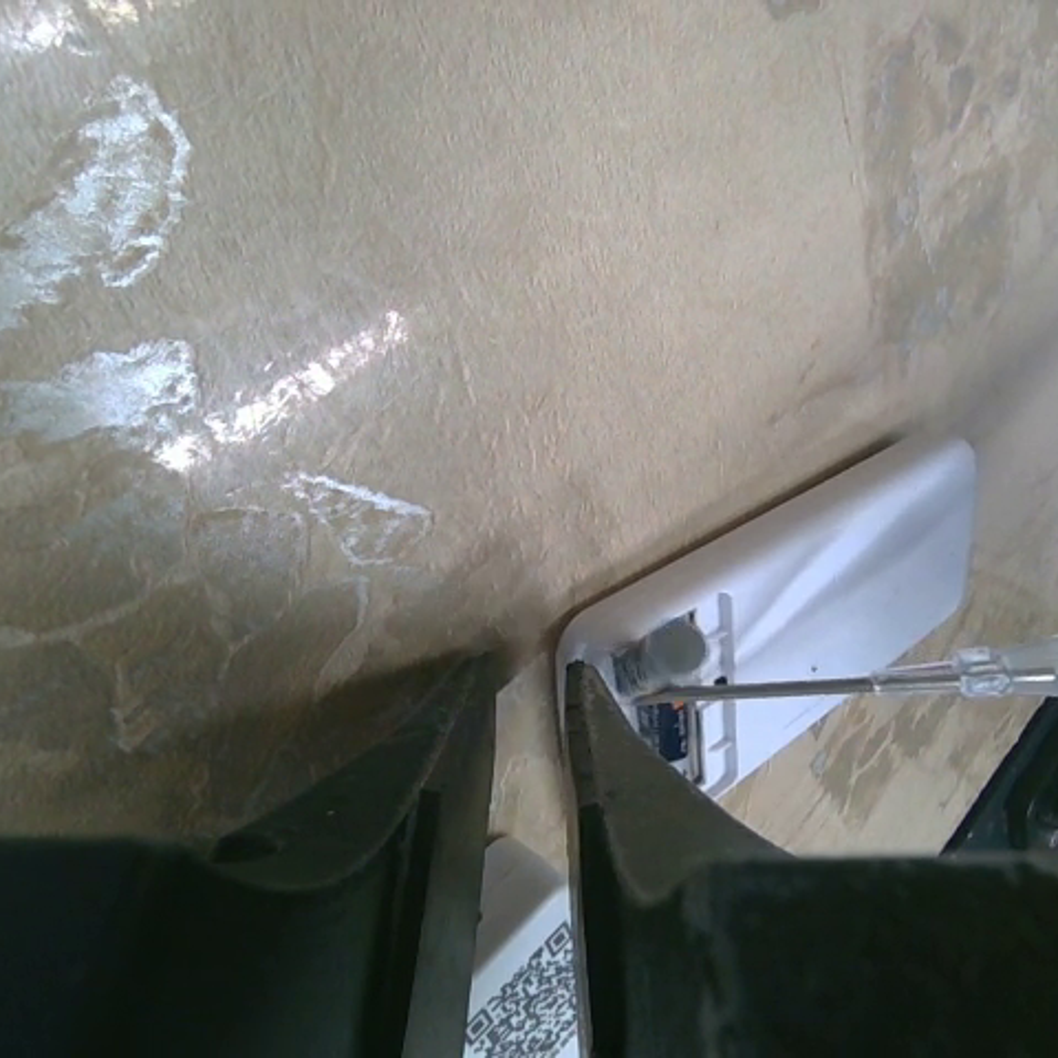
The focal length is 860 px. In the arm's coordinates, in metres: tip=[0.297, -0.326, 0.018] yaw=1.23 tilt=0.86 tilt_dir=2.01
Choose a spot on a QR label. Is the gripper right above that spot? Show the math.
QR label: pixel (527, 1019)
Where the gripper would land: (497, 661)
Error right in the image ≈ -0.008 m (as if seen from straight overhead; perspective puts the point's pixel right of the landing spot)
Error up in the image ≈ -0.061 m
Image right, in the arm's axes = (cos(yaw), sin(yaw)) = (cos(1.23), sin(1.23)) = (0.334, 0.942)
Image up, in the arm's axes = (-sin(yaw), cos(yaw)) = (-0.942, 0.334)
Move = error right * image right + error up * image up = -0.008 * (0.334, 0.942) + (-0.061) * (-0.942, 0.334) = (0.055, -0.028) m
Goal = tip + move = (0.297, -0.326) + (0.055, -0.028) = (0.352, -0.354) m
Distance to move = sqrt(0.055^2 + (-0.028)^2) = 0.062 m
Lined up (within 0.02 m)? 0.062 >= 0.02, so no
